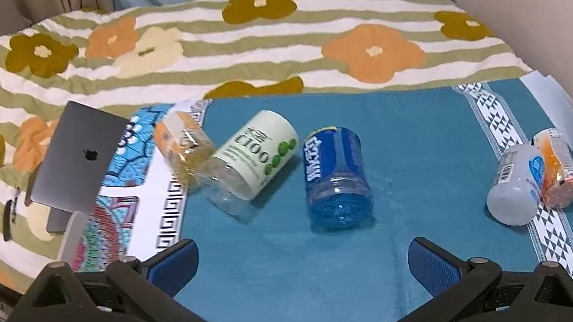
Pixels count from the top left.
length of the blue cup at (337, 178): 4 inches
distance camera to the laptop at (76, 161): 22 inches
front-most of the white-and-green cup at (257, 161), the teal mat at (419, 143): the white-and-green cup
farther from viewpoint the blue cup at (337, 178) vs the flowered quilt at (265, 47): the flowered quilt
